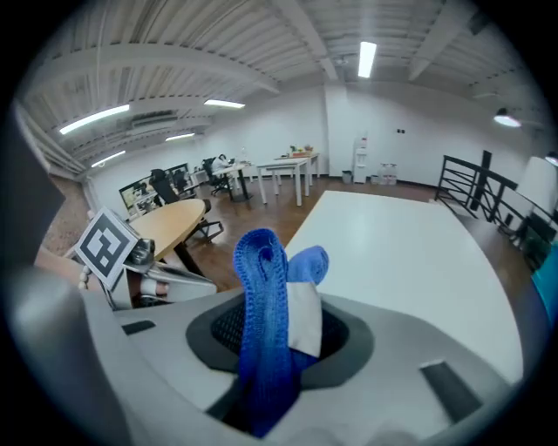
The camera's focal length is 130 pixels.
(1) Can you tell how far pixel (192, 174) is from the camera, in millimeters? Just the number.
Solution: 5589
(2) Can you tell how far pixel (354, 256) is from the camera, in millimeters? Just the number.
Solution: 257
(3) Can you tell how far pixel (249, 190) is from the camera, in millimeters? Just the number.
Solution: 3555
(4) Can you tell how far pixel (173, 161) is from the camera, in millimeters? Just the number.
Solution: 4922
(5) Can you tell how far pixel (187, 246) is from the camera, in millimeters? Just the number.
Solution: 1661
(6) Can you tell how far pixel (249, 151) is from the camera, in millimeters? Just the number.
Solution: 4273
